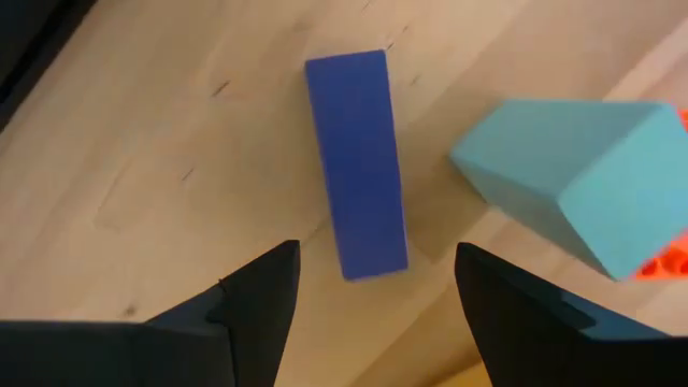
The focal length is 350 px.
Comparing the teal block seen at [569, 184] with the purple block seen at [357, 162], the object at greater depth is the purple block.
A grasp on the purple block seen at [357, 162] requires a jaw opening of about 26 millimeters.
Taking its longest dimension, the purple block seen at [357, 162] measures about 79 millimeters.
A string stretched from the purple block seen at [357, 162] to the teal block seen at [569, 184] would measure 63 millimeters.
